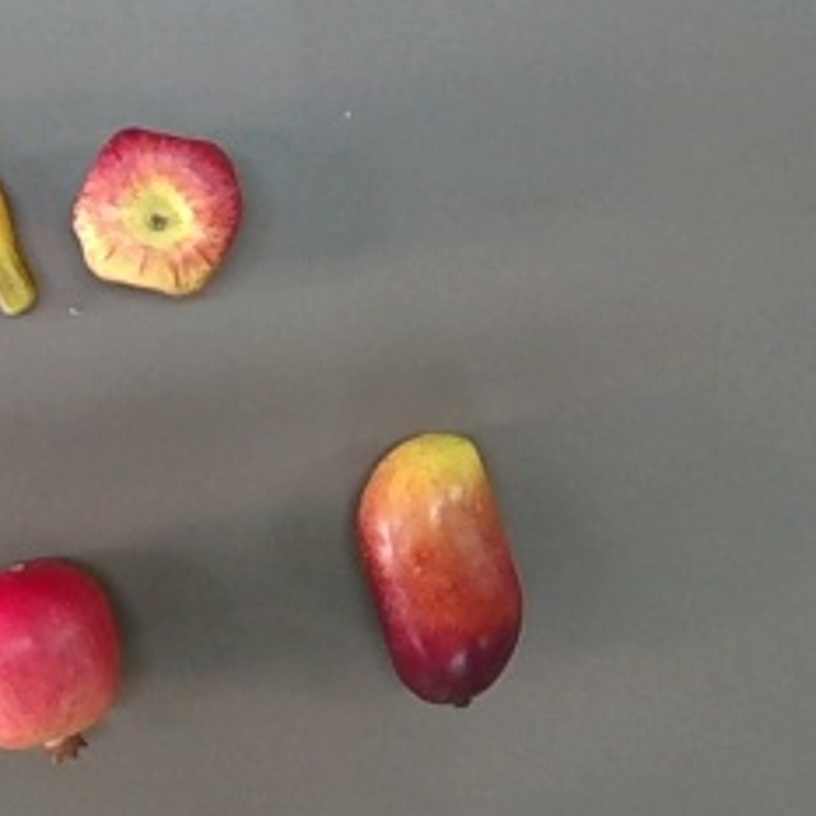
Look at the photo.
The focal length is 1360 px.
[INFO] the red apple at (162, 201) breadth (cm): 6
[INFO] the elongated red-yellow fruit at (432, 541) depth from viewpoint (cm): 57
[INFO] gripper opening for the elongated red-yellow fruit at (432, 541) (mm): 62
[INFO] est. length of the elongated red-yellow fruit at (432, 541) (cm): 12
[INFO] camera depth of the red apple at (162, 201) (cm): 52
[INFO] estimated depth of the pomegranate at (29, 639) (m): 0.56
